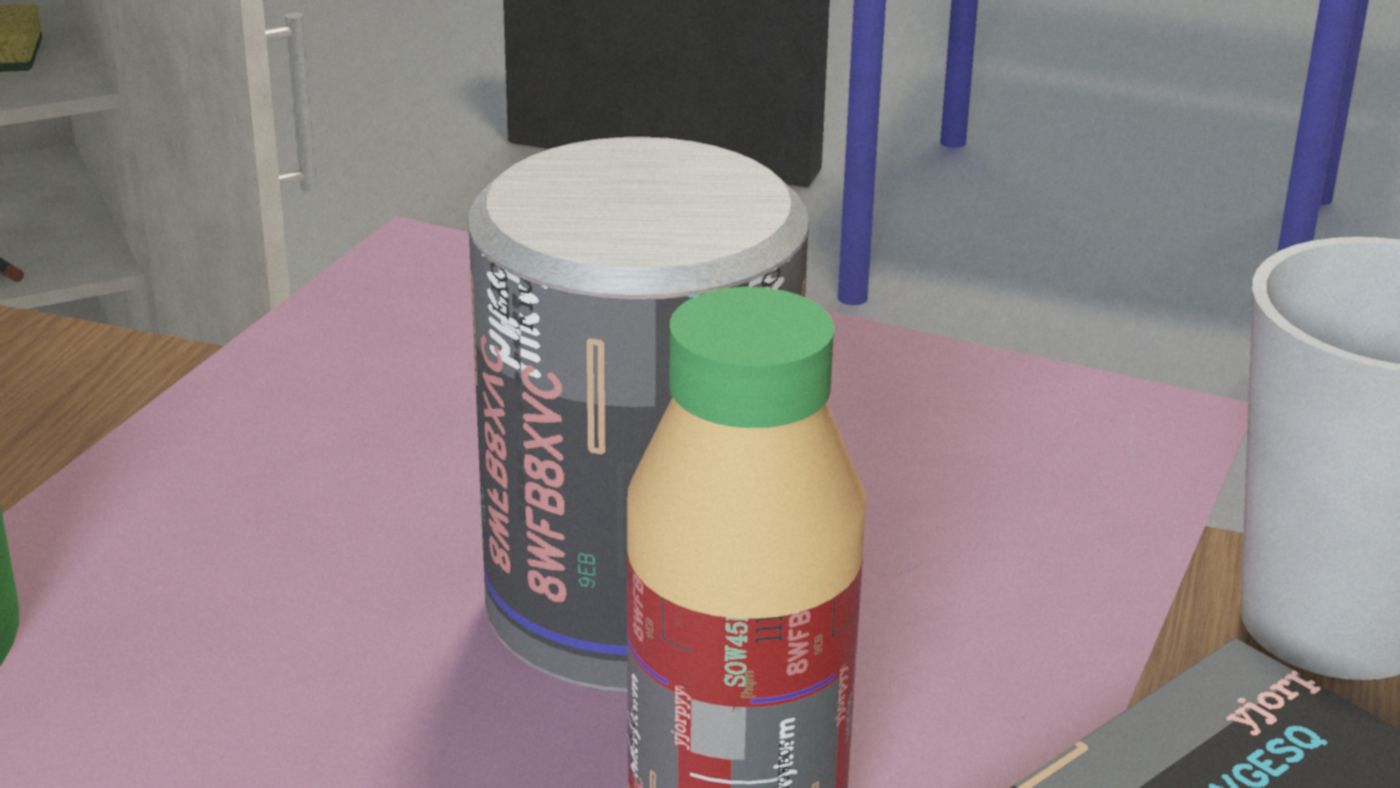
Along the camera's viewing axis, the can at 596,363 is 44.1 centimeters out.
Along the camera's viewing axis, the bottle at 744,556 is 38.8 centimeters out.
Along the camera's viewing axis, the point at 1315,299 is 50.3 centimeters out.
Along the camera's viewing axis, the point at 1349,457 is 46.4 centimeters out.
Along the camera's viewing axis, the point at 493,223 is 45.1 centimeters out.
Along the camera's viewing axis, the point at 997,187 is 217.1 centimeters out.
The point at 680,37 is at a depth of 212.3 centimeters.
